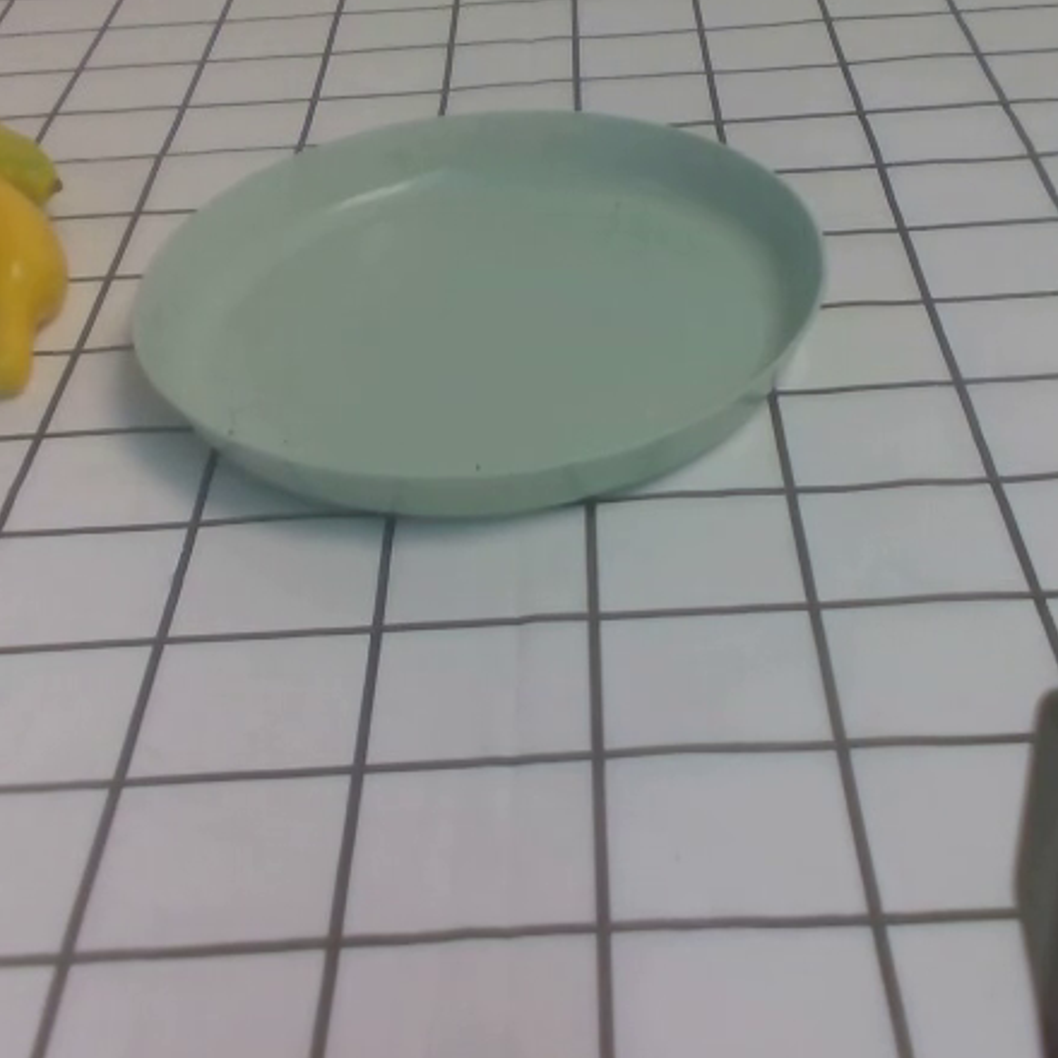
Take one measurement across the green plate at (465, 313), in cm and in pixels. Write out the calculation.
Physical size ≈ 18.1 cm
Edge pixels: (135, 314), (811, 314)
Apparent size = 811 - 135 = 676 px
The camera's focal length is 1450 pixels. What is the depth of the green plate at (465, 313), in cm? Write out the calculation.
Depth = focal length · physical size / apparent size = 1450 · 18.1 / 676 = 38.8 cm
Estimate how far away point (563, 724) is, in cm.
29.7
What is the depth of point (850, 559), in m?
0.33
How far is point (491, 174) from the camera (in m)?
0.47
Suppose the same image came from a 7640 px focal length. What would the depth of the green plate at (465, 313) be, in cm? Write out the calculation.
Depth = focal length · physical size / apparent size = 7640 · 18.1 / 676 = 204.6 cm
